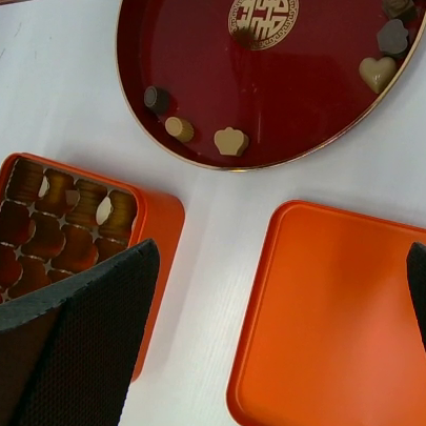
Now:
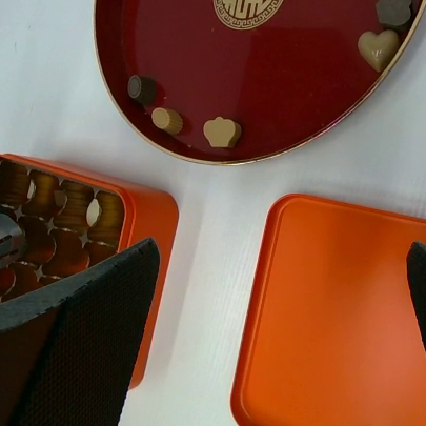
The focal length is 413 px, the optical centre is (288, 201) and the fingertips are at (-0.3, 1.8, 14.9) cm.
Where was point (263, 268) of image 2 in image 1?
[263, 269]
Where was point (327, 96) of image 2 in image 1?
[330, 113]
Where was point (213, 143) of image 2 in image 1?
[222, 151]
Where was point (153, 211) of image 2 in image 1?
[161, 212]
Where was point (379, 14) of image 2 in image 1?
[379, 42]
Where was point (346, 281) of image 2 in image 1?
[343, 283]
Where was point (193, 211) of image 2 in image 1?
[198, 213]
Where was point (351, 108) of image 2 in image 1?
[351, 125]
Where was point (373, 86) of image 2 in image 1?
[372, 106]
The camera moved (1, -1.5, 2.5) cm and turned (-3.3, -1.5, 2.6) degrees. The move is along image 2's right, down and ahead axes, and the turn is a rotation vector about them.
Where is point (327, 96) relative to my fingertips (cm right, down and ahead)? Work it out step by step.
Same point in image 1: (330, 113)
Lens distortion: small
Corrected for the turn = (330, 113) rotated by (3.3, 1.5, -2.6) degrees = (337, 85)
Disparity in y = 85 − 96 = -11 px
Pixels from centre = 85 − 201 = -116 px
Depth = (focal length × move down − pixels from centre × move ahead) ÷ disparity = (413 × (-1.5) − (-116) × 2.5) ÷ (-11) = (-619.5 − (-290)) ÷ (-11) = -329.5 ÷ (-11) = 30.0 cm
Right of the camera = (x − centre x) × depth ÷ focal length = (327 − 288) × 30.0 ÷ 413 = 2.8 cm
Down from the camera = (y − centre y) × depth ÷ focal length = (96 − 201) × 30.0 ÷ 413 = -7.6 cm
From the fingertips = (right, down, depth) − fingertips = (2.8, -7.6, 30.0) − (-0.3, 1.8, 14.9) = (3.1, -9.4, 15.1) cm
Between the fingers? no
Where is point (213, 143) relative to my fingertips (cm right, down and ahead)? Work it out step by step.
Same point in image 1: (222, 151)
Lens distortion: small
Corrected for the turn = (222, 151) rotated by (3.3, 1.5, -2.6) degrees = (230, 130)
Disparity in x = 230 − 213 = 17 px
Pixels from centre = 230 − 288 = -58 px
Depth = (focal length × move right − pixels from centre × move ahead) ÷ disparity = (413 × 1 − (-58) × 2.5) ÷ 17 = (413 − (-145)) ÷ 17 = 558 ÷ 17 = 32.8 cm
Right of the camera = (x − centre x) × depth ÷ focal length = (213 − 288) × 32.8 ÷ 413 = -6.0 cm
Down from the camera = (y − centre y) × depth ÷ focal length = (143 − 201) × 32.8 ÷ 413 = -4.6 cm
From the fingertips = (right, down, depth) − fingertips = (-6.0, -4.6, 32.8) − (-0.3, 1.8, 14.9) = (-5.7, -6.4, 17.9) cm
Between the fingers? no
